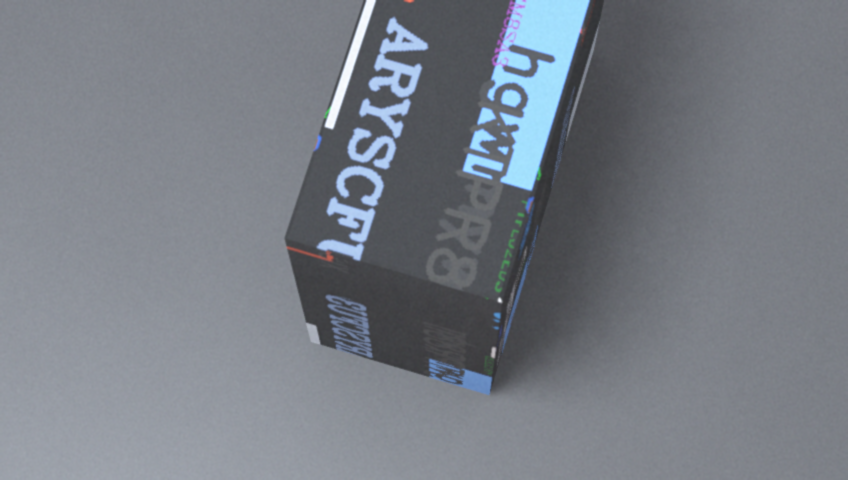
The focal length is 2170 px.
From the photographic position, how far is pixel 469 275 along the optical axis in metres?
0.414

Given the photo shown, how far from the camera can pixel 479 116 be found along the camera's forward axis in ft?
1.386

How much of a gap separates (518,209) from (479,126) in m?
0.018

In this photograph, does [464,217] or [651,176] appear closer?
[464,217]

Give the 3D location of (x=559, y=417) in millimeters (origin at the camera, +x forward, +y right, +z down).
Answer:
(504, 31, 41)

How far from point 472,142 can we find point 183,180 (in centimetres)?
11.9

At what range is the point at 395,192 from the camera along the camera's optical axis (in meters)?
0.418

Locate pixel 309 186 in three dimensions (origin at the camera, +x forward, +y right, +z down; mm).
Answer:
(419, -22, -10)

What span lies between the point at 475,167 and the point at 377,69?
2.8 centimetres

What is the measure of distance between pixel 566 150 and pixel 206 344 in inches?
3.84

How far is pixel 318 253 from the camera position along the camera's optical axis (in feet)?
1.380

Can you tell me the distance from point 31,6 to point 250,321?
0.316ft

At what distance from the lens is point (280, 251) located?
20.25 inches

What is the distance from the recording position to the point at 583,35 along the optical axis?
1.412ft

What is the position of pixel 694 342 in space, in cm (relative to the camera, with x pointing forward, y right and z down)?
(50.8, 6.3, 2.4)

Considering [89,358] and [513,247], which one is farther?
[89,358]

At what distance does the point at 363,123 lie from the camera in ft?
1.385

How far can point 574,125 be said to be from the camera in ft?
1.713

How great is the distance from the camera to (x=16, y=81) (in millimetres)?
526

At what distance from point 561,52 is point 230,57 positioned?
0.412 feet

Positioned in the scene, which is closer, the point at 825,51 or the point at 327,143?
the point at 327,143
